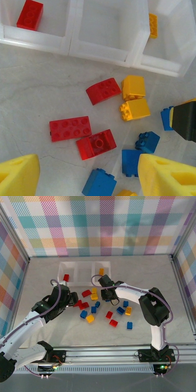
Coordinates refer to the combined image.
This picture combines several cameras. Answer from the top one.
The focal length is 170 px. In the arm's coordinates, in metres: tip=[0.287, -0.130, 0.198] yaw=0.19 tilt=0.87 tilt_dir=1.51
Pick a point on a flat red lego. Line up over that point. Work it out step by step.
Flat red lego: pixel (69, 128)
Where the gripper would land: (55, 164)
Offset right in the image ≈ 0.016 m
Offset up in the image ≈ 0.053 m
Image right, in the arm's axes = (cos(yaw), sin(yaw)) = (cos(0.19), sin(0.19)) = (0.982, 0.189)
Image up, in the arm's axes = (-sin(yaw), cos(yaw)) = (-0.189, 0.982)
Move = offset right * image right + offset up * image up = 0.016 * (0.982, 0.189) + 0.053 * (-0.189, 0.982) = (0.006, 0.055) m
New position = tip + move = (0.287, -0.130) + (0.006, 0.055) = (0.293, -0.075) m
Length of the move = sqrt(0.006^2 + 0.055^2) = 0.055 m
Already lined up (within 0.02 m)? 0.055 >= 0.02, so no
